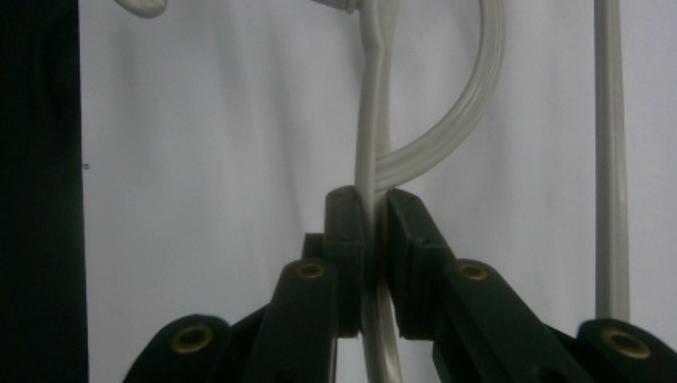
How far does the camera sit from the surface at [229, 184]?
18.0cm
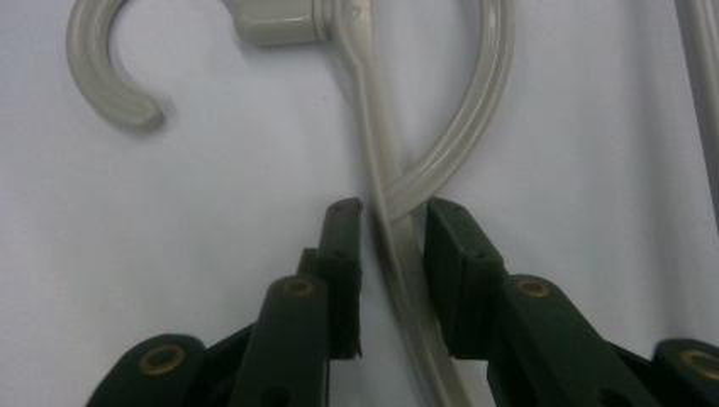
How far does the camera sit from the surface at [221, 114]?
11.7cm
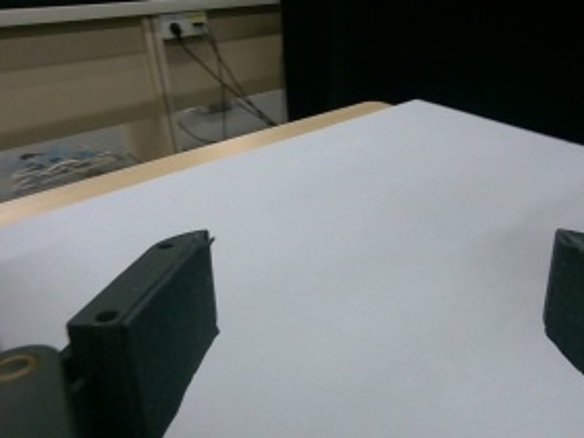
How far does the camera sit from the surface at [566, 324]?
8.7cm
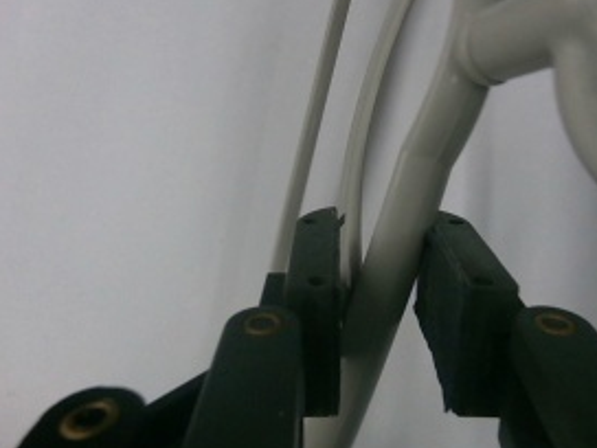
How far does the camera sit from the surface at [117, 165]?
27.5cm
